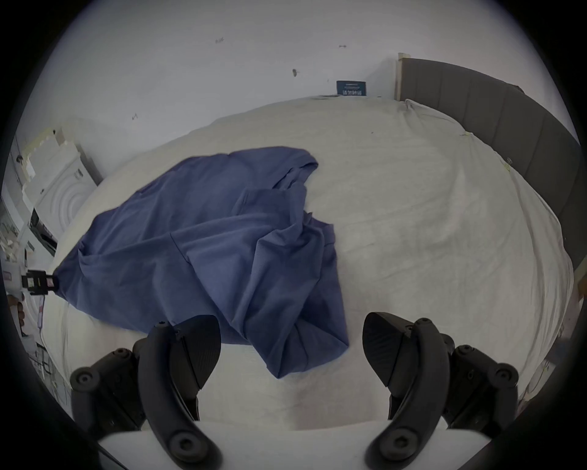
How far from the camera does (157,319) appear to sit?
0.584 feet

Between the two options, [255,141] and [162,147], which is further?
[162,147]

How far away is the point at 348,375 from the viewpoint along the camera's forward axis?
0.106 m

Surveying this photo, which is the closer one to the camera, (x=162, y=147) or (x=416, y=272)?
(x=416, y=272)

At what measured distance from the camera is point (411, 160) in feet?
0.851

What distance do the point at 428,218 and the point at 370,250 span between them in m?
0.104

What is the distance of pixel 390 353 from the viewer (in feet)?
0.248

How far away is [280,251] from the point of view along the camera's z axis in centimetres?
19.7

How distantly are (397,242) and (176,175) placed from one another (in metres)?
0.397

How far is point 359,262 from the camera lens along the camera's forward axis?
0.540 feet

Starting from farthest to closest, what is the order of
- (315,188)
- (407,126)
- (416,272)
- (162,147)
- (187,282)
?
(162,147) → (407,126) → (315,188) → (187,282) → (416,272)

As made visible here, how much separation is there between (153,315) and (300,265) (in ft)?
0.745

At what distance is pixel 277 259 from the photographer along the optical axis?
19.3cm

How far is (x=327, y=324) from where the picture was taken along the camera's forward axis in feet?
0.439

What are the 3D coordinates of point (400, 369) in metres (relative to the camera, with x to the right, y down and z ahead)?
(0.057, 0.071, 0.063)

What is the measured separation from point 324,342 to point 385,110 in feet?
2.357

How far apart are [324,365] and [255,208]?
0.600 ft

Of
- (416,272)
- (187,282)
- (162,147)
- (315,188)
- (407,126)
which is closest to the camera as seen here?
(416,272)

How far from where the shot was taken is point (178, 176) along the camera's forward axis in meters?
0.290

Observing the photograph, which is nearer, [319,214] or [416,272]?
[416,272]

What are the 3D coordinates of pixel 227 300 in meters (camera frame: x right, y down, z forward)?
(-0.070, 0.069, 0.166)

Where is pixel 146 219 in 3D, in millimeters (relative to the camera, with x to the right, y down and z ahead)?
(-262, -28, 236)

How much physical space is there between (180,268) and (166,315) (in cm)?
7.8
